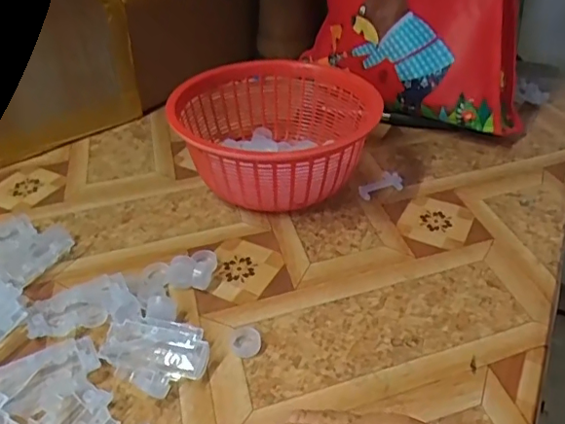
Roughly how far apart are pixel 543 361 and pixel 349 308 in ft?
0.432

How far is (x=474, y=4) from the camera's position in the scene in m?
0.647

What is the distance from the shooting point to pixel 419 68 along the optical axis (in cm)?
62.9

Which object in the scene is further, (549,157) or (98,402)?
(549,157)

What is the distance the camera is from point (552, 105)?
0.730m

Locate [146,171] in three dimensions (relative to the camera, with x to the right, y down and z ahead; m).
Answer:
(-0.139, -0.041, 0.566)

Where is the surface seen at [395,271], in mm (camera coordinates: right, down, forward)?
(90, 47, 437)

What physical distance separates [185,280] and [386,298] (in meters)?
0.151

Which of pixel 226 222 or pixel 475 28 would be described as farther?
pixel 475 28

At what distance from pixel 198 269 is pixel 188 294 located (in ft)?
0.064

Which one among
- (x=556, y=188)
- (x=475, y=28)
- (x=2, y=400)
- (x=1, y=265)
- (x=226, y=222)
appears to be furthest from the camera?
(x=475, y=28)

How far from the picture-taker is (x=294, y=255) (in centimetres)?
45.4

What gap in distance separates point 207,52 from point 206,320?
0.553 meters

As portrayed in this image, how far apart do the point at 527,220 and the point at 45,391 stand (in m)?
0.411

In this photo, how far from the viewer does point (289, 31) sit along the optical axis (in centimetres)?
78.6

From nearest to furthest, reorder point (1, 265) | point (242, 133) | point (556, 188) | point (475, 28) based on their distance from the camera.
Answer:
1. point (1, 265)
2. point (556, 188)
3. point (242, 133)
4. point (475, 28)

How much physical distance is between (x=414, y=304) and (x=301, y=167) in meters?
0.141

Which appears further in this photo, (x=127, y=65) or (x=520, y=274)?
(x=127, y=65)

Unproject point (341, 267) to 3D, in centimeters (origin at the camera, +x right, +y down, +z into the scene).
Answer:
(4.7, 4.5, 44.3)

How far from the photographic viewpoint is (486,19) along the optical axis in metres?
0.652

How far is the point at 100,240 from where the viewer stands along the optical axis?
0.471 metres

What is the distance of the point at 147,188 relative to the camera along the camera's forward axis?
0.540 metres

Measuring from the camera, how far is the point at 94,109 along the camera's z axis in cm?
61.8
